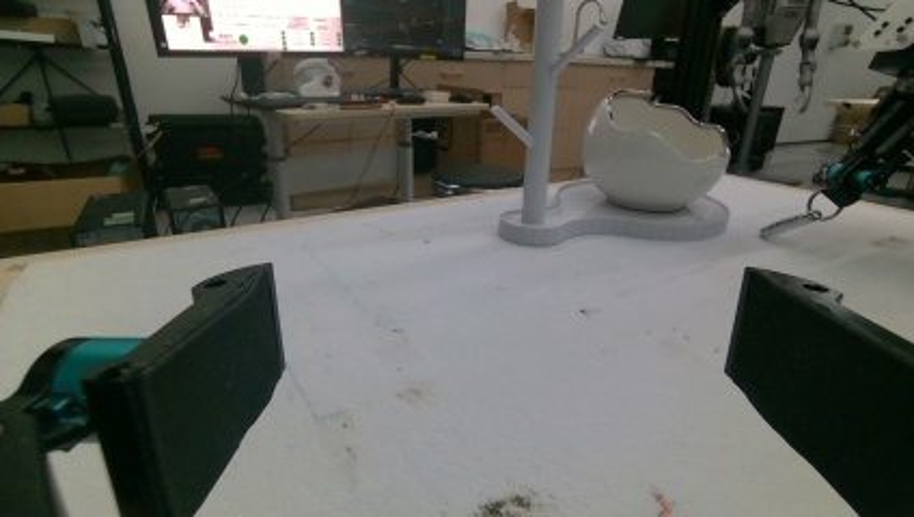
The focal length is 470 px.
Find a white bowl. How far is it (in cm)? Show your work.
Pixel: (656, 154)
Edge pixels: (586, 129), (715, 184)
Size in the image = √((715 − 586)² + (184 − 129)²) = 140 px
True size ≈ 12.6 cm
Distance = focal length × true size ÷ size in the image = 470 × 12.6 ÷ 140 = 42.3 cm
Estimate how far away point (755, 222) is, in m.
0.47
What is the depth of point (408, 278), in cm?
32.7
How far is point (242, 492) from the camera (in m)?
0.16
